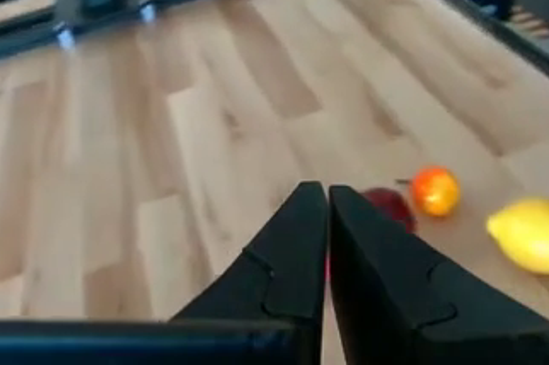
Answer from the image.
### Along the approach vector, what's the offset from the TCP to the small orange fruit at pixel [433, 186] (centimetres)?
22.9

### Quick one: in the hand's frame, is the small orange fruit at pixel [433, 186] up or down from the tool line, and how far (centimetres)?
down 10.8

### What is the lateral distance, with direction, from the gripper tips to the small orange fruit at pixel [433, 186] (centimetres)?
right 9.5

